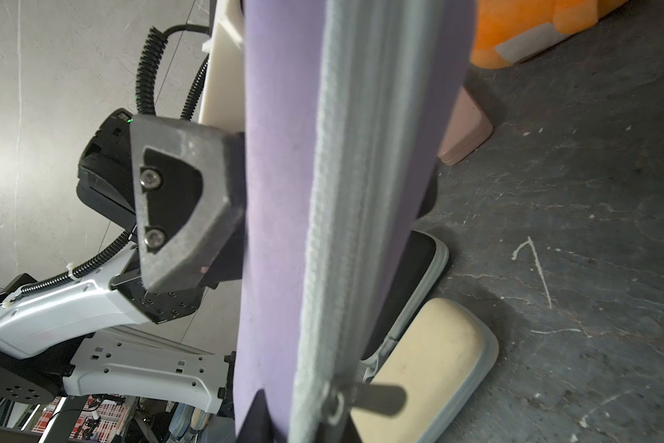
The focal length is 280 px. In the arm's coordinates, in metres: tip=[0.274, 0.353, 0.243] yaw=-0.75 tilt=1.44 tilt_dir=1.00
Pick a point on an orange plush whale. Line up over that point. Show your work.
Orange plush whale: pixel (522, 23)
Going straight down, the gripper lands: below the image
Offset right in the image ≈ 0.204 m
Offset up in the image ≈ 0.339 m
Image right, in the arm's axes = (cos(yaw), sin(yaw)) = (cos(-0.75), sin(-0.75)) = (0.732, -0.682)
Image up, in the arm's axes = (-sin(yaw), cos(yaw)) = (0.682, 0.732)
Move = offset right × image right + offset up × image up = 0.204 × (0.732, -0.682) + 0.339 × (0.682, 0.732) = (0.381, 0.109) m
Goal = tip + move = (0.274, 0.353) + (0.381, 0.109) = (0.655, 0.462) m
Length of the move = √(0.381² + 0.109²) = 0.396 m
Lined up already (within 0.02 m)? 0.396 ≥ 0.02, so no
